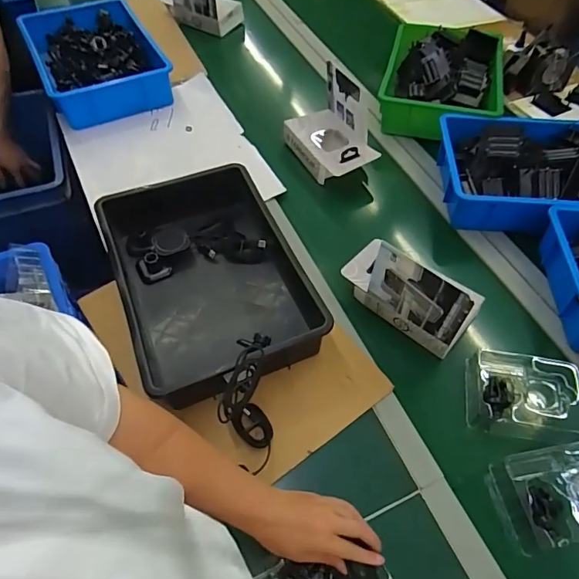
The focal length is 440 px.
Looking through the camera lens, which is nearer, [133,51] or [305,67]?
[133,51]

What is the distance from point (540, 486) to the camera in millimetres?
559

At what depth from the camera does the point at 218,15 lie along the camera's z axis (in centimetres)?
135.9

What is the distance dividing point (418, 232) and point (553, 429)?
512 mm

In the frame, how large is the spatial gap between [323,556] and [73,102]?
106.6cm

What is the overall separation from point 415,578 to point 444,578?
37 millimetres

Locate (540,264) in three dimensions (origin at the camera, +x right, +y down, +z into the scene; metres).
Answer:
(0.480, -0.047, 0.811)

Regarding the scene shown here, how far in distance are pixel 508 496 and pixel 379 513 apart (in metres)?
0.185

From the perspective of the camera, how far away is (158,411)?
0.468 metres

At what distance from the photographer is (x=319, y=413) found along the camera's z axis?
65.4cm

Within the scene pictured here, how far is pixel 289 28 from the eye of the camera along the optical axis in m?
1.406

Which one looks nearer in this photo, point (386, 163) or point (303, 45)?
point (386, 163)

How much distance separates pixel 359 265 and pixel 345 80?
43.1 cm

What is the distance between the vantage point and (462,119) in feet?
3.137

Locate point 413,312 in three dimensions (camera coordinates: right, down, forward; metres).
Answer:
(0.196, 0.037, 0.682)

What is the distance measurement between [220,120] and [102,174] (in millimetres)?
296

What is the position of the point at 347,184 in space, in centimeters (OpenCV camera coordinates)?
(13.5, -23.8, 101.4)

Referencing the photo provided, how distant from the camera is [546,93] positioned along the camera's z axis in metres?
1.144

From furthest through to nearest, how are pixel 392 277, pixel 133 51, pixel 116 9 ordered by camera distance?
1. pixel 116 9
2. pixel 133 51
3. pixel 392 277

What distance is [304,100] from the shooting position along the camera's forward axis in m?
1.484

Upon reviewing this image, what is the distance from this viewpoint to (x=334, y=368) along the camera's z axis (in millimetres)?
698

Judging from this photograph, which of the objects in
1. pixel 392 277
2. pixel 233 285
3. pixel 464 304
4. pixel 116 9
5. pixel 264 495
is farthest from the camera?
pixel 116 9

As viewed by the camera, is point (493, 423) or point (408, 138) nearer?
point (493, 423)
